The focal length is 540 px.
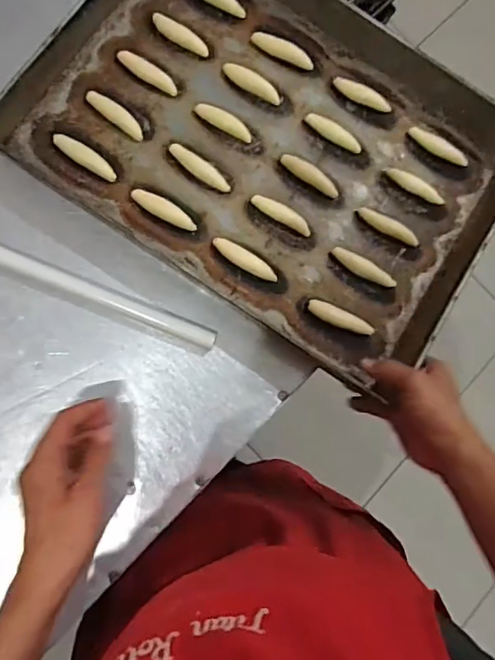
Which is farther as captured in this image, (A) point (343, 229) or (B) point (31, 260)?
(A) point (343, 229)

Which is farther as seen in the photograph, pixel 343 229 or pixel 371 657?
pixel 343 229

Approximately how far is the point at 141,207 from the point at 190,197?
0.057 metres

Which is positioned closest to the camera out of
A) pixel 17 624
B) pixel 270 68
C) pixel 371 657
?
pixel 371 657

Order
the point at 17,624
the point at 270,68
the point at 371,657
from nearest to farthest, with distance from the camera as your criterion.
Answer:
1. the point at 371,657
2. the point at 17,624
3. the point at 270,68

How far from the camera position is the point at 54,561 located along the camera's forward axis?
42.9 centimetres

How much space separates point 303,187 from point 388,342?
203 mm

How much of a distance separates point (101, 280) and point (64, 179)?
11.6 centimetres

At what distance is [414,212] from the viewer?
2.083ft

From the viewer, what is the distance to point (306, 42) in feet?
2.085

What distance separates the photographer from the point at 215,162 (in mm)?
604

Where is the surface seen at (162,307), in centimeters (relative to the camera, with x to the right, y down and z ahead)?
(-9.3, -2.6, 58.9)

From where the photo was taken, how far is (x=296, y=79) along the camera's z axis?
2.054 feet

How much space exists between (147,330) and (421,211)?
0.348 meters

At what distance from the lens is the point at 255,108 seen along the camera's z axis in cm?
61.7

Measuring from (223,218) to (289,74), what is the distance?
0.195 meters

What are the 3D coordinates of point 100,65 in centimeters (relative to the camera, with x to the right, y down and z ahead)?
(-16.7, -30.1, 59.2)

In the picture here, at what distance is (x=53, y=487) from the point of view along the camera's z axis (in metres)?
0.441

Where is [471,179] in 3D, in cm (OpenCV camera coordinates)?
(27.3, -18.5, 66.0)

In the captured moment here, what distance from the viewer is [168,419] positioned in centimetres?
57.8

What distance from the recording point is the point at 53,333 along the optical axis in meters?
0.568

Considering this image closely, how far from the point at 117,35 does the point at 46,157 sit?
0.555 ft

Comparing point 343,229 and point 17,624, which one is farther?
point 343,229
